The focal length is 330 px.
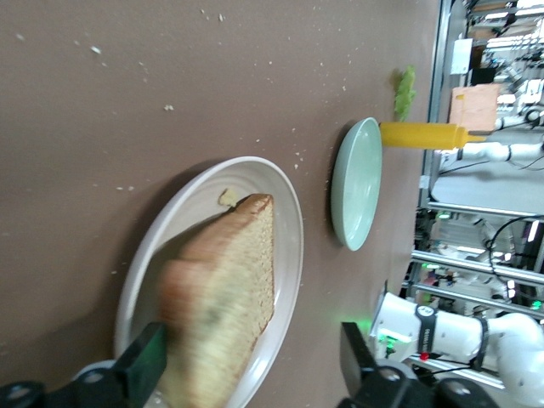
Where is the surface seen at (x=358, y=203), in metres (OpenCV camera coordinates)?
(0.141, -0.007, 0.559)

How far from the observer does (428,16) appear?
1.020 metres

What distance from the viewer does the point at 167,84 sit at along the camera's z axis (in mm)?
190

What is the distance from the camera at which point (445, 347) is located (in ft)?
2.848

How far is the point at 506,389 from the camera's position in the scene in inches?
30.72

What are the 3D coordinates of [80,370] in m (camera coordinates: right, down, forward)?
(-0.099, 0.082, 0.165)

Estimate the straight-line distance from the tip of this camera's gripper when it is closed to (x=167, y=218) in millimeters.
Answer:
74

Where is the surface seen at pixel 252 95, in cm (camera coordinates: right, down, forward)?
(-1.8, -9.0, 26.4)

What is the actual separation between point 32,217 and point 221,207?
0.118 m

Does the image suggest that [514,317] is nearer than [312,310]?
No

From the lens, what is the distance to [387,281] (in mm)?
1033

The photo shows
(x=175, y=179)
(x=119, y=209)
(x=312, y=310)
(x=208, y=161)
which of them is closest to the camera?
(x=119, y=209)

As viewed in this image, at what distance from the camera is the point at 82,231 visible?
15.7cm

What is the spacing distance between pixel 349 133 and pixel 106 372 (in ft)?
1.349

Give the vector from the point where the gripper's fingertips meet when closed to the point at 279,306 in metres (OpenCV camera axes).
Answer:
(0.015, 0.036, 0.162)

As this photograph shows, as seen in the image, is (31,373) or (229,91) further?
(229,91)

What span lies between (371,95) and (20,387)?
22.84 inches

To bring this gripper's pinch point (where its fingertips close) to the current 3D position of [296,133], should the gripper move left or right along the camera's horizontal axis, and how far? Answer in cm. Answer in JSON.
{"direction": "right", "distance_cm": 3.2}

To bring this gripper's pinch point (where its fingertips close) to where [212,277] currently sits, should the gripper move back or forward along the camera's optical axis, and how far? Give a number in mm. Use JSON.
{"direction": "forward", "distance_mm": 22}

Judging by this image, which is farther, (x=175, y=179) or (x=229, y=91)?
(x=229, y=91)

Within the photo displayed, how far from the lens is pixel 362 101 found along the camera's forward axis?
52.9 cm

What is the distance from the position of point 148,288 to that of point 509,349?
3.122 ft

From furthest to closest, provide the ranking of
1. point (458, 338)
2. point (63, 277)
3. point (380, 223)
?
point (458, 338) > point (380, 223) > point (63, 277)

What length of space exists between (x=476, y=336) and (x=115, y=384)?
38.71 inches

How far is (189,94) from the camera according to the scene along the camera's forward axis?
206mm

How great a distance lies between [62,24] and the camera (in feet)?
0.454

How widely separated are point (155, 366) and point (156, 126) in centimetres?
12.5
